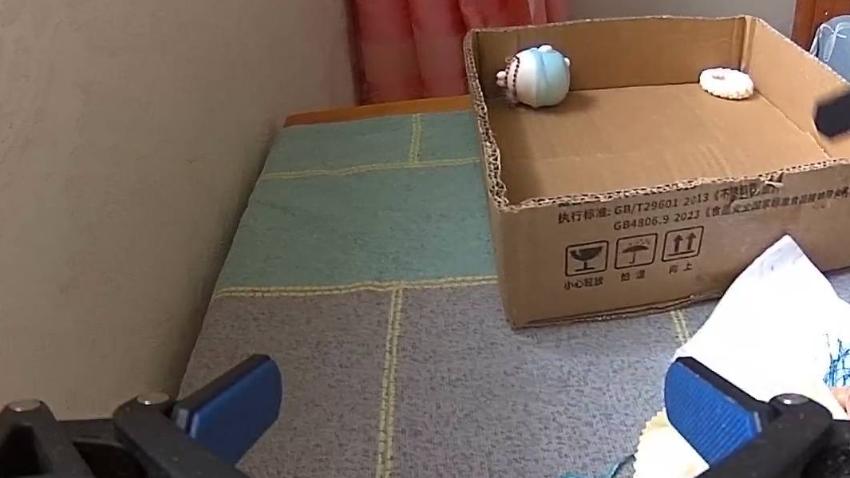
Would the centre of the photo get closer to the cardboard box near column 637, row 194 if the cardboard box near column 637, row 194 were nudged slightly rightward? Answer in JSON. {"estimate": "no"}
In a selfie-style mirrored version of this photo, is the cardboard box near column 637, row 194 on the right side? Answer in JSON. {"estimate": "no"}
